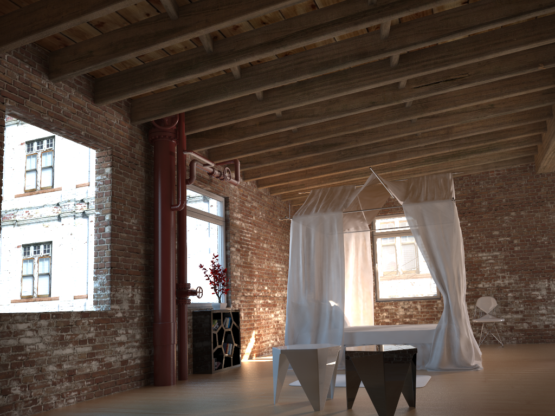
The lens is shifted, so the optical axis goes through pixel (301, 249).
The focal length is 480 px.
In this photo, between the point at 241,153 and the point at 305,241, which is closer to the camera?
the point at 305,241

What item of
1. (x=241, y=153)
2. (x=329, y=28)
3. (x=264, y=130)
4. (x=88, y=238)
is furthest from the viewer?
(x=88, y=238)

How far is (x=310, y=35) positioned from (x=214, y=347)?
414cm

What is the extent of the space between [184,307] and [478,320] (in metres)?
5.30

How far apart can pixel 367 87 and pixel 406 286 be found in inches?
207

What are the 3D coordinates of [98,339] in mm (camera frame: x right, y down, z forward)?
(-2086, 928, 4923)

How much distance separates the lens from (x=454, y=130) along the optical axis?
7.26 m

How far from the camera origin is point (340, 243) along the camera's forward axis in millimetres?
6490

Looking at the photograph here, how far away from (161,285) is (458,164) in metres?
5.97

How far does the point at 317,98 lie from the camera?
218 inches

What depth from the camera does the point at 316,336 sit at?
254 inches

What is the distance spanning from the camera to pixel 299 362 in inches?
153

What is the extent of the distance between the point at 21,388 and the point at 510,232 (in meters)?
8.21

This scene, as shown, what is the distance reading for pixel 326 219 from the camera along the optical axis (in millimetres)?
6611

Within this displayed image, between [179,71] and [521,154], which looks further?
[521,154]

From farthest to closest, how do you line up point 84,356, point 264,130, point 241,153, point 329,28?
point 241,153 > point 264,130 > point 84,356 > point 329,28

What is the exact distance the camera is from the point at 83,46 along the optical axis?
4472 millimetres

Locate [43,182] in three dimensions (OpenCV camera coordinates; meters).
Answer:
(-10.79, -2.81, 19.99)

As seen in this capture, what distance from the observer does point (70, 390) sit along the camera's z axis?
14.9 feet

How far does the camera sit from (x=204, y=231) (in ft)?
23.7

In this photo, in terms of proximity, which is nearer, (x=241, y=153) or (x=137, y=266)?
(x=137, y=266)

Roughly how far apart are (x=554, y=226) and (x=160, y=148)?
7.11 meters

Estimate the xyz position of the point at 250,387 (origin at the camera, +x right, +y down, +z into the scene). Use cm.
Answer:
(-54, 148, 512)
